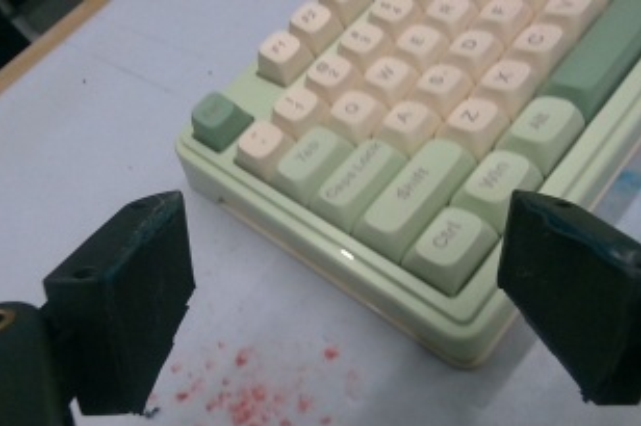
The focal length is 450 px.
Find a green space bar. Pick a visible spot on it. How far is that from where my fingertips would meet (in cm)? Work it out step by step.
Where the fingertips would meet: pixel (343, 230), depth ≈ 10.8 cm
Green space bar: pixel (583, 80), depth ≈ 13.5 cm
Ahead = object depth − fingertip depth = 13.5 − 10.8 = 2.7 cm
Right of the fingertips ≈ 7.4 cm
Down from the fingertips ≈ -4.7 cm
Distance = √(ahead² + right² + down²) = √(2.7² + 7.4² + (-4.7)²) = 9.2 cm
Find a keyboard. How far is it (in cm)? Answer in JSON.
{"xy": [408, 109], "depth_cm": 15.0}
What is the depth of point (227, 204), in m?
0.187
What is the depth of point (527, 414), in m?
0.121
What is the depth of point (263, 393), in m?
0.147
